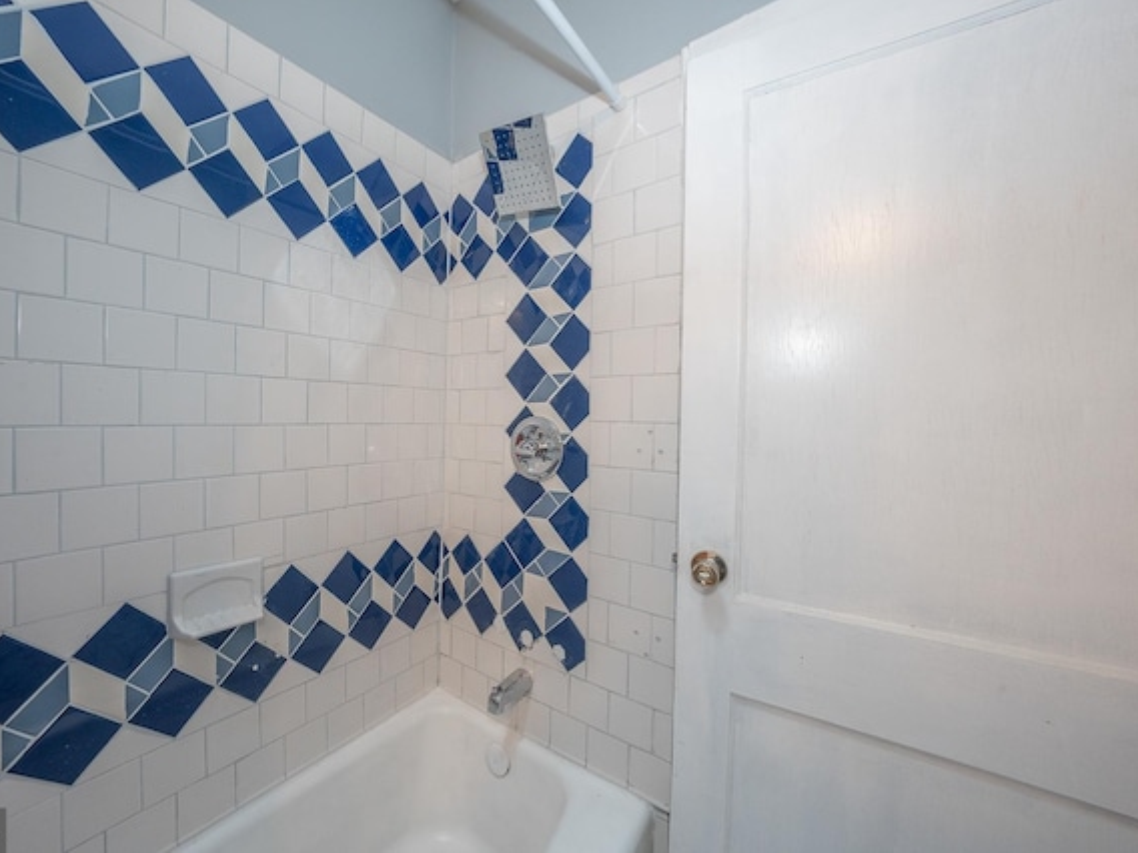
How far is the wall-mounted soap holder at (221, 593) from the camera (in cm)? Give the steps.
Edge pixels: (167, 598), (263, 598)
True size ≈ 19.1 cm
Size in pixels = 263 - 167 = 96 px
Focal length ≈ 460 px
Distance from the camera = focal length × true size / size in pixels = 460 × 19.1 / 96 = 91.5 cm
